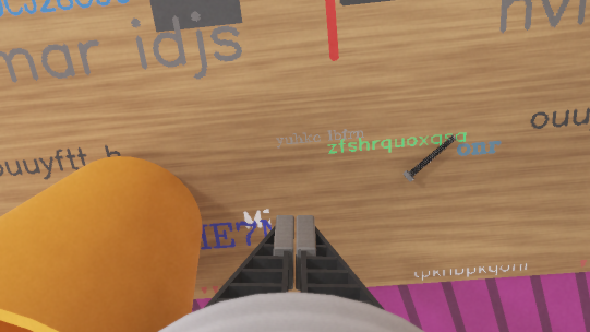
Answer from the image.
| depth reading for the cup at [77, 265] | 12.6 centimetres |
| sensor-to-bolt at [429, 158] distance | 20.2 centimetres |
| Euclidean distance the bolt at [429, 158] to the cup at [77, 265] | 13.6 centimetres |
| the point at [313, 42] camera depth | 18.8 centimetres |
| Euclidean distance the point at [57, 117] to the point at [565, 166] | 21.0 centimetres |
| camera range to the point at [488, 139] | 20.2 centimetres |
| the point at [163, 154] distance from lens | 20.8 centimetres |
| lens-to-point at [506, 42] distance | 18.6 centimetres |
